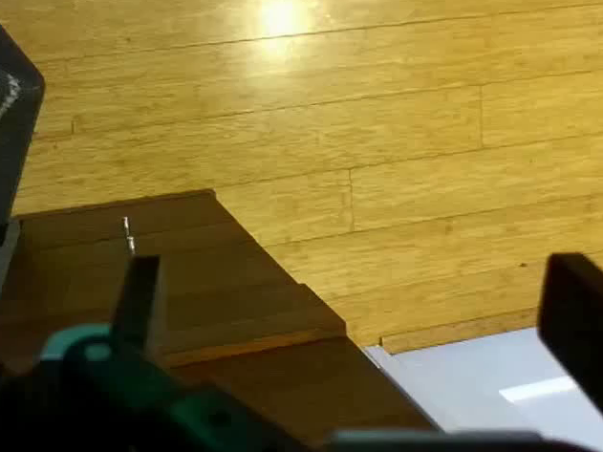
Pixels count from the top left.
Query: how far away is the spot at pixel (193, 234) from the camera in this shot
[1] 4.07 m
[2] 2.09 m
[3] 1.08 m
Result: [3]
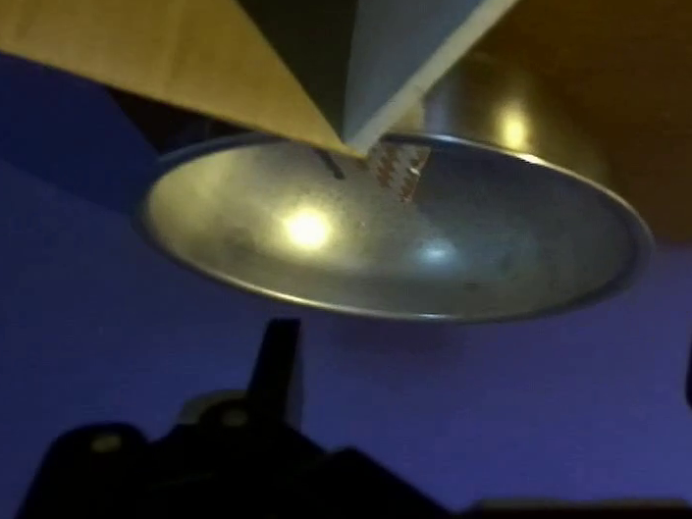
Query: how far away is the spot at pixel (201, 246) from the camera in this shot
[1] 0.16 m
[2] 0.32 m
Result: [2]
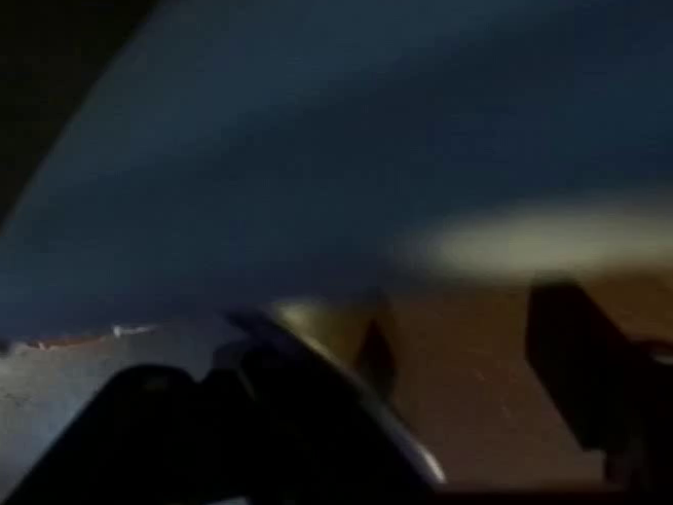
Query: how far away is the spot at pixel (534, 435) from the camera in this shot
[1] 0.25 m
[2] 0.54 m
Result: [1]
